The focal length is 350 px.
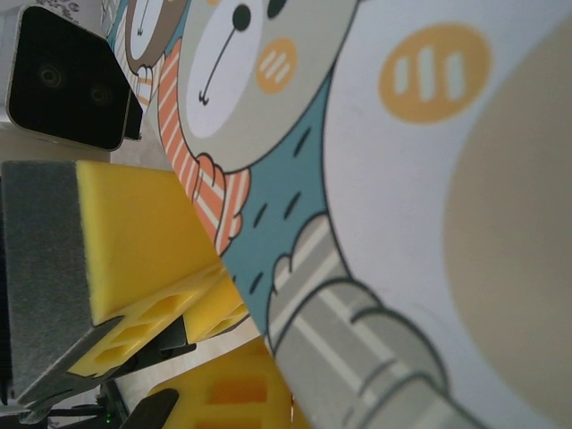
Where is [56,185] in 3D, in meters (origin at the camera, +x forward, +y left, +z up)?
(0.075, 0.049, 0.007)

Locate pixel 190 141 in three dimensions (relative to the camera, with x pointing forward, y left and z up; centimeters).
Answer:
(6.5, 1.8, 1.4)

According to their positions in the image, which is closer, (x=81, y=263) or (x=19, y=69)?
(x=81, y=263)

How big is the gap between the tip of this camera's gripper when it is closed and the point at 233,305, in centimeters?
2.7

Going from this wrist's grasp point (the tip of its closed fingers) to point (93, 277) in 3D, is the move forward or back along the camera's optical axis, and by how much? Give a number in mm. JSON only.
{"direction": "back", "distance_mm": 25}

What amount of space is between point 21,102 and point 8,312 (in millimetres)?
76

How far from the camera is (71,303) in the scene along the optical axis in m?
0.070

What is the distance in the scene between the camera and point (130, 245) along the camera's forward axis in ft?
0.231

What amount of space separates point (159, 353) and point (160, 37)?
0.109 m

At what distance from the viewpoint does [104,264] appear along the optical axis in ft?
0.222

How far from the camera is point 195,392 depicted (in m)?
0.063

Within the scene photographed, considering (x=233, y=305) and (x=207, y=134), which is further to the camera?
(x=233, y=305)

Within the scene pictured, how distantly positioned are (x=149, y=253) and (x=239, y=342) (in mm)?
145

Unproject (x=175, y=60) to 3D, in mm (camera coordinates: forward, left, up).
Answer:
(70, 22, 32)

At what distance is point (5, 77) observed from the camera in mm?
118

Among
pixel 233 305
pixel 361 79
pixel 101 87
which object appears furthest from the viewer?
pixel 101 87

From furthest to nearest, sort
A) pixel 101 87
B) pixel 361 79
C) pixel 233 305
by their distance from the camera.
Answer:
pixel 101 87
pixel 233 305
pixel 361 79

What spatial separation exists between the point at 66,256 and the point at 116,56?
6.4cm

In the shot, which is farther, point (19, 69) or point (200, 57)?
point (19, 69)

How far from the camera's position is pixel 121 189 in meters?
0.072

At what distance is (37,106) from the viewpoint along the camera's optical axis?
0.407 ft

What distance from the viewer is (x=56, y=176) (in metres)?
0.075

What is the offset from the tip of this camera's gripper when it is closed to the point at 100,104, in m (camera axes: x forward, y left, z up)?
(0.048, 0.076, 0.082)

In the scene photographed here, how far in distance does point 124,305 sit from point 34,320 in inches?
1.00

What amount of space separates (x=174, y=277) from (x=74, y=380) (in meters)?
0.043

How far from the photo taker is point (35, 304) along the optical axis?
0.248ft
